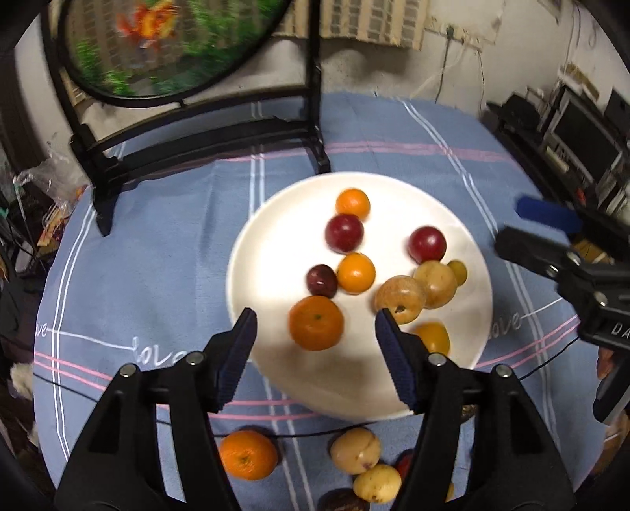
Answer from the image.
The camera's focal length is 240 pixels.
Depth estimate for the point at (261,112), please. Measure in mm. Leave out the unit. 400
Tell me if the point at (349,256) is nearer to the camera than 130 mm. No.
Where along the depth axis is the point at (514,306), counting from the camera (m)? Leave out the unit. 0.212
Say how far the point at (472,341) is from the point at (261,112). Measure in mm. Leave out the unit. 480
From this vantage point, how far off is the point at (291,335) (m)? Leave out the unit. 0.178
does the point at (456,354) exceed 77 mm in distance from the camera Yes.
